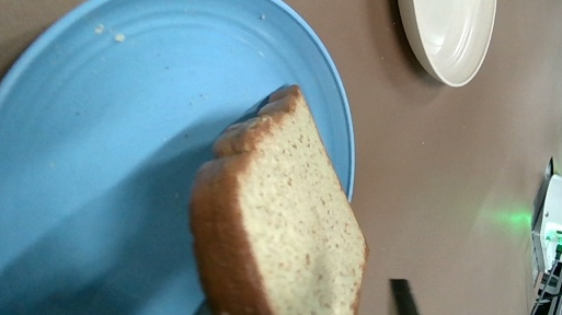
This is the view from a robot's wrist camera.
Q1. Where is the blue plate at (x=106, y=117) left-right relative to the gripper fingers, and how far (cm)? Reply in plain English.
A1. The left/right gap between the gripper fingers and the blue plate at (x=106, y=117) measures 8.5cm left.

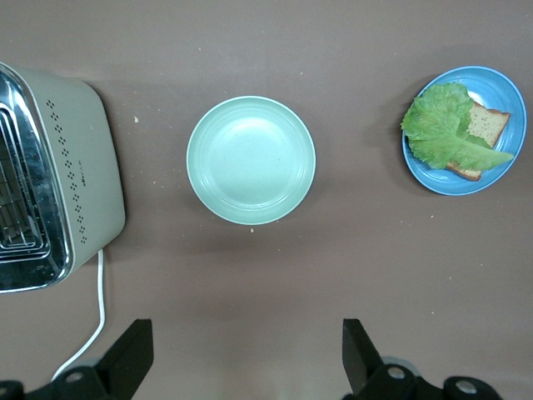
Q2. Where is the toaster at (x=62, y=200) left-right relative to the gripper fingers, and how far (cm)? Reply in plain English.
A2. The left/right gap between the gripper fingers and the toaster at (x=62, y=200) measures 21.8cm left.

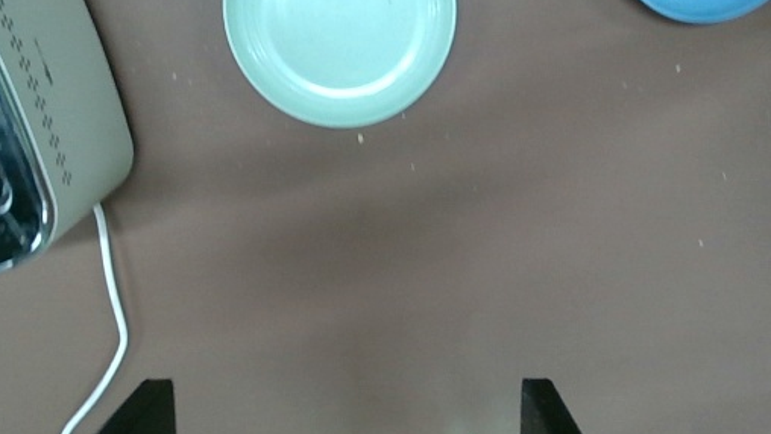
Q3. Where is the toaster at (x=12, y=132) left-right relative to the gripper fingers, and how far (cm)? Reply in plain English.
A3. The left/right gap between the gripper fingers and the toaster at (x=12, y=132) measures 22.1cm left.

